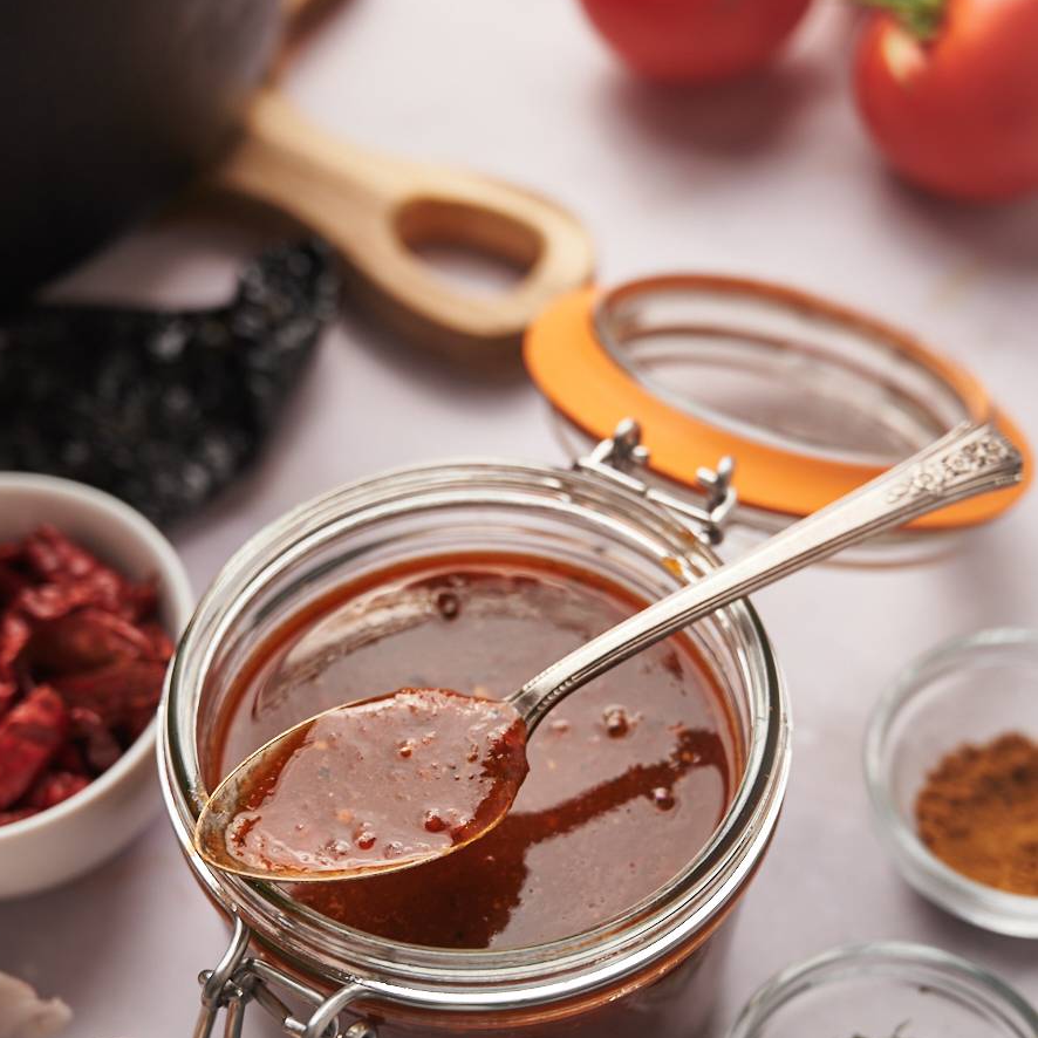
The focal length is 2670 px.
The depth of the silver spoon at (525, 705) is 45 cm.
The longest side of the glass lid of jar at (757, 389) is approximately 11 cm.
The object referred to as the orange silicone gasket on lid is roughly 10 cm long.
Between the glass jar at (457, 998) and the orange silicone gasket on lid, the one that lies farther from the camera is the orange silicone gasket on lid.
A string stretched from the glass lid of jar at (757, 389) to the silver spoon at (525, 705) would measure 14 cm.
